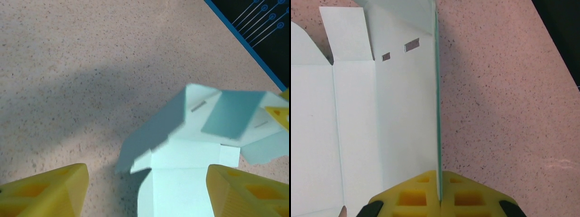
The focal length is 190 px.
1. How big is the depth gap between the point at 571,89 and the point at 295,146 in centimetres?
26.2
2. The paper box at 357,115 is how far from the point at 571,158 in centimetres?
44.8
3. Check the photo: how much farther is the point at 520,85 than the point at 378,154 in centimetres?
16.4
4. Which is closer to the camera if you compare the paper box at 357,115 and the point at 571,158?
paper box at 357,115
